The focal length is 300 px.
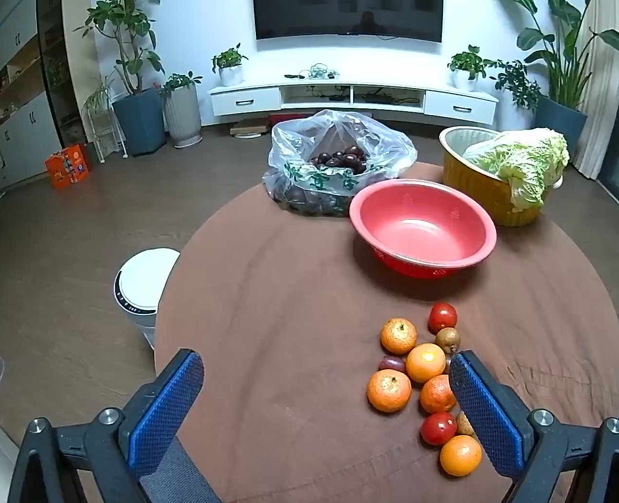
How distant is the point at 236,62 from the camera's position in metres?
1.788

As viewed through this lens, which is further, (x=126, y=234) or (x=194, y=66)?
(x=194, y=66)

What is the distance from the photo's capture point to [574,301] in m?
0.301

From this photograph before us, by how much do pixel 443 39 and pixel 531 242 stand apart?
2073 mm

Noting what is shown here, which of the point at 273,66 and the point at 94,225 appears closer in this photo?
the point at 94,225

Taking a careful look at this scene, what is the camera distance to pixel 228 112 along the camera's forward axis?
1990mm

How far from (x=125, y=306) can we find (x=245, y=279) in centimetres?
40.0

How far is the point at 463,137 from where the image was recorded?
21.07 inches

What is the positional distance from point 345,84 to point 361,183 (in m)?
1.751

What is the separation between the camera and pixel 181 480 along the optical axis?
0.188m

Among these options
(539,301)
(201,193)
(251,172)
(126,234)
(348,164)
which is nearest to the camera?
(539,301)

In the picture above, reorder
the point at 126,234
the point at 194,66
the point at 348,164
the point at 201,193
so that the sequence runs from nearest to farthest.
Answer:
the point at 348,164
the point at 126,234
the point at 201,193
the point at 194,66

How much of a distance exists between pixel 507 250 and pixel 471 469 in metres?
0.336

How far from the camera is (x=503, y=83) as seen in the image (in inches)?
61.86

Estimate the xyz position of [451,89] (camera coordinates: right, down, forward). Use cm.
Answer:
(96.7, -115.3, 169.9)

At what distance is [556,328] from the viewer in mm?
274

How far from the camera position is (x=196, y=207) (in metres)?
1.464

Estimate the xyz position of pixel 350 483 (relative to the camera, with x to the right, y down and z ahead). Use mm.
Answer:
(31, 189, 188)

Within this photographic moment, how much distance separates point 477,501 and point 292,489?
16.1 cm

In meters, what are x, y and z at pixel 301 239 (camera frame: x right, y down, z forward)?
(-0.012, -0.017, 0.431)

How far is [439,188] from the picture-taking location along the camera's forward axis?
16.63 inches

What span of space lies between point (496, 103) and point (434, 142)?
0.621 m

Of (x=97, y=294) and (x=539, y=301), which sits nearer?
(x=539, y=301)
